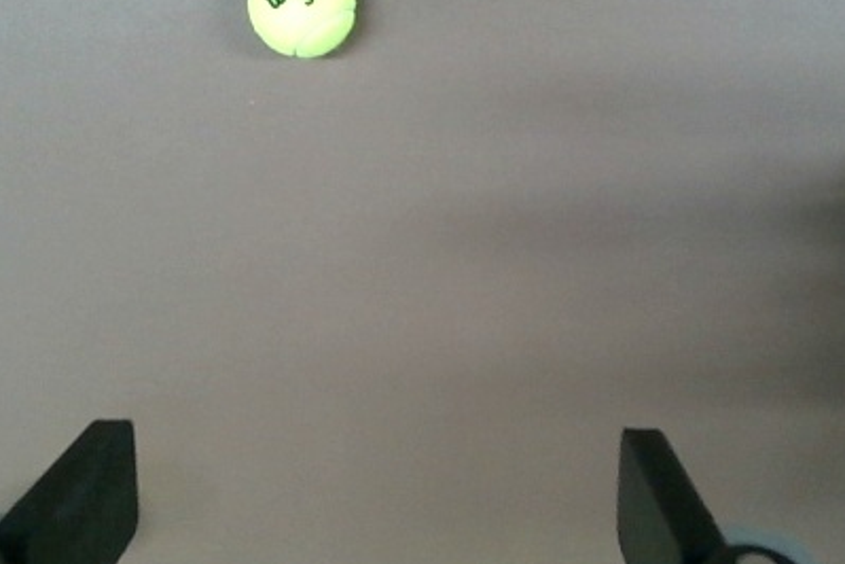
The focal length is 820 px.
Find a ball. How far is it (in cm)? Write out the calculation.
Position in the image: (303, 1)
Opposite edges: (248, 4), (354, 4)
Size in the image = 354 − 248 = 106 px
True size ≈ 6.6 cm
Depth = focal length × true size / size in the image = 820 × 6.6 / 106 = 51.1 cm
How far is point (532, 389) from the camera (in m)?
0.627
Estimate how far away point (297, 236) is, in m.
0.595
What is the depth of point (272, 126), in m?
0.579
